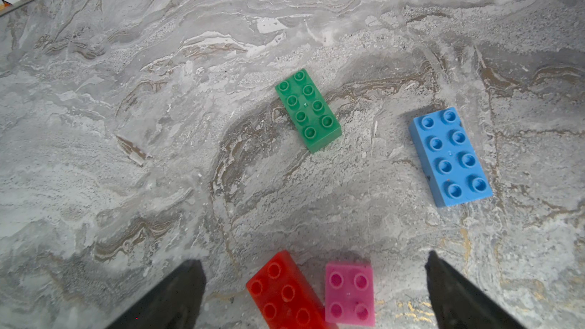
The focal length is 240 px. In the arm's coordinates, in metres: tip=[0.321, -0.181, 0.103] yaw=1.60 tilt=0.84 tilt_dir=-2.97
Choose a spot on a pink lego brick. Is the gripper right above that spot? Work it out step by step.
Pink lego brick: pixel (349, 288)
Going straight down, the gripper lands at: (334, 254)
Offset right in the picture ≈ 0.010 m
Offset up in the picture ≈ -0.018 m
Picture right, in the arm's axes = (cos(yaw), sin(yaw)) = (cos(1.60), sin(1.60)) = (-0.029, 1.000)
Picture up, in the arm's axes = (-sin(yaw), cos(yaw)) = (-1.000, -0.029)
Move = offset right × picture right + offset up × picture up = 0.010 × (-0.029, 1.000) + (-0.018) × (-1.000, -0.029) = (0.018, 0.011) m
New position = tip + move = (0.321, -0.181) + (0.018, 0.011) = (0.339, -0.170) m
Length of the move = √(0.018² + 0.011²) = 0.021 m
Lined up (within 0.02 m)? 0.021 ≥ 0.02, so no
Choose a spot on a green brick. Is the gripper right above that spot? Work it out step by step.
Green brick: pixel (314, 119)
Going straight down, the gripper lands at: (334, 254)
Offset right in the picture ≈ -0.013 m
Offset up in the picture ≈ 0.097 m
Picture right, in the arm's axes = (cos(yaw), sin(yaw)) = (cos(1.60), sin(1.60)) = (-0.029, 1.000)
Picture up, in the arm's axes = (-sin(yaw), cos(yaw)) = (-1.000, -0.029)
Move = offset right × picture right + offset up × picture up = -0.013 × (-0.029, 1.000) + 0.097 × (-1.000, -0.029) = (-0.097, -0.016) m
New position = tip + move = (0.321, -0.181) + (-0.097, -0.016) = (0.224, -0.197) m
Length of the move = √((-0.097)² + (-0.016)²) = 0.098 m
Lined up (within 0.02 m)? 0.098 ≥ 0.02, so no
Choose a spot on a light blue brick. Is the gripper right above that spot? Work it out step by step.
Light blue brick: pixel (452, 167)
Going straight down, the gripper lands at: (334, 254)
Offset right in the picture ≈ 0.085 m
Offset up in the picture ≈ 0.055 m
Picture right, in the arm's axes = (cos(yaw), sin(yaw)) = (cos(1.60), sin(1.60)) = (-0.029, 1.000)
Picture up, in the arm's axes = (-sin(yaw), cos(yaw)) = (-1.000, -0.029)
Move = offset right × picture right + offset up × picture up = 0.085 × (-0.029, 1.000) + 0.055 × (-1.000, -0.029) = (-0.057, 0.083) m
New position = tip + move = (0.321, -0.181) + (-0.057, 0.083) = (0.264, -0.098) m
Length of the move = √((-0.057)² + 0.083²) = 0.101 m
Lined up (within 0.02 m)? 0.101 ≥ 0.02, so no
